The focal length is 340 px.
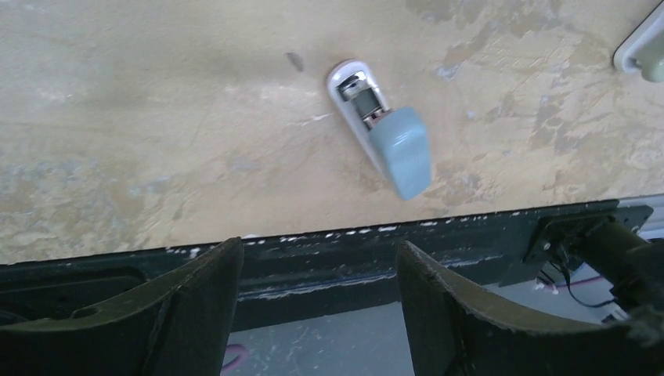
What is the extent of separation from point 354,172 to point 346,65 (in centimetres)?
8.8

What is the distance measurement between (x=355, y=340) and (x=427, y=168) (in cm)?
26.9

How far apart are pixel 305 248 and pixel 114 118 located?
172 mm

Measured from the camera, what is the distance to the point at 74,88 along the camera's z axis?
0.18 meters

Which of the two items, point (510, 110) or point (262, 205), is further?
point (510, 110)

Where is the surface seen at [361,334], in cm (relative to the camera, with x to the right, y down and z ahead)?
(2.9, 17.1, 39.8)

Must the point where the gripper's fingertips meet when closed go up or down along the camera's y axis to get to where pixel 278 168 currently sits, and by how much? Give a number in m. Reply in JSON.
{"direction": "up", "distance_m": 0.040}

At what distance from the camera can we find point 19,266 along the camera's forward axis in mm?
223

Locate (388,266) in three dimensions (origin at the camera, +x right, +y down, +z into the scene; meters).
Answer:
(0.053, 0.078, 0.347)

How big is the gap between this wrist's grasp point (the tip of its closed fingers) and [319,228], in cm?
14.3

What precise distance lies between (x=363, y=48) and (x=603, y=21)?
0.20 metres

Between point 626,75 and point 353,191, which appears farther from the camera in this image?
point 626,75

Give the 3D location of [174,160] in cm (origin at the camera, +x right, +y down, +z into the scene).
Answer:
(-10.6, -2.0, 21.7)

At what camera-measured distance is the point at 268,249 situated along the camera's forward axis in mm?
282

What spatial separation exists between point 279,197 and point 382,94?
0.355 feet

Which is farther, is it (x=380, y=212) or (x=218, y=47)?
(x=380, y=212)

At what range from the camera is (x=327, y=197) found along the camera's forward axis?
27.5 cm

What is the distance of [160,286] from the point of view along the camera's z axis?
0.300 ft

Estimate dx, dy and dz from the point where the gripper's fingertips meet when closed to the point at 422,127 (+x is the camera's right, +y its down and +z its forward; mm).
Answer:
(51, -57, 23)

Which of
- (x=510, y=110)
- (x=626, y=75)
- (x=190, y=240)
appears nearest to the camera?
(x=190, y=240)

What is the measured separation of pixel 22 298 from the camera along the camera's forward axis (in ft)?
0.74

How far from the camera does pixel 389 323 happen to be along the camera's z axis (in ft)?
1.32

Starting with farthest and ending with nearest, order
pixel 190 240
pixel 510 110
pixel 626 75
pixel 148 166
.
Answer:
pixel 626 75 → pixel 510 110 → pixel 190 240 → pixel 148 166

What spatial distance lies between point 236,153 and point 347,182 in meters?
0.09

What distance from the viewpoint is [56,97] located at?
0.583 ft

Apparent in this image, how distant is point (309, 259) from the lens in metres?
0.30

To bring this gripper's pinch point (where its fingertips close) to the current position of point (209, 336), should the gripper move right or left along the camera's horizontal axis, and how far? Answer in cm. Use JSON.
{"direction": "left", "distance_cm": 3.4}
